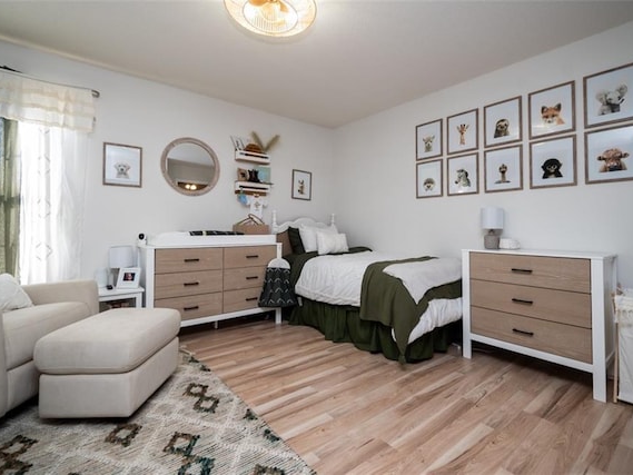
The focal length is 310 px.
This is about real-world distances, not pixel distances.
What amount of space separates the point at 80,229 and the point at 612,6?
420 centimetres

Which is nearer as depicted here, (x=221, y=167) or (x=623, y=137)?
(x=623, y=137)

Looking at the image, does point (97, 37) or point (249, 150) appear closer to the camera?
point (97, 37)

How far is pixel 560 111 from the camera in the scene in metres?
2.36

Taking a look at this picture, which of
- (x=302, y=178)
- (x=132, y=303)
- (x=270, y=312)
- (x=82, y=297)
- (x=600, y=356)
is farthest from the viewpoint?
(x=302, y=178)

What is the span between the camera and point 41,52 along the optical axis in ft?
8.55

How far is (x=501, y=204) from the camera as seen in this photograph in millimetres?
2723

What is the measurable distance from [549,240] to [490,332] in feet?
2.96

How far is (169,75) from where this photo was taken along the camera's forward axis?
2.94 meters

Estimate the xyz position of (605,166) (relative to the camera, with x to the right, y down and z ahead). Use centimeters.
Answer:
(208, -51, 215)

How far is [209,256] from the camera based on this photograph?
2839mm

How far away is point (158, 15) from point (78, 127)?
122 cm

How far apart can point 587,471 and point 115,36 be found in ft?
12.4

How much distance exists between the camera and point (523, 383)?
198cm

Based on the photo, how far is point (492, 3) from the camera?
191 cm

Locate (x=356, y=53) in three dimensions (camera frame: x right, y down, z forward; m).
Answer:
(0.33, -1.50, 2.50)

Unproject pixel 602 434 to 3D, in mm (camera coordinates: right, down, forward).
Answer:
(1401, 964, 1467)

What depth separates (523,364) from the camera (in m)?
2.27

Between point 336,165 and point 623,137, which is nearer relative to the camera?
point 623,137

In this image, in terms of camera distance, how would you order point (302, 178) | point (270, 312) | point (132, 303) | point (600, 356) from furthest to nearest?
point (302, 178)
point (270, 312)
point (132, 303)
point (600, 356)

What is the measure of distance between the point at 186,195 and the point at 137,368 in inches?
81.4

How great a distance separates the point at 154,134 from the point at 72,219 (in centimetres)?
108

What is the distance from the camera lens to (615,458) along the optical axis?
1.30 metres
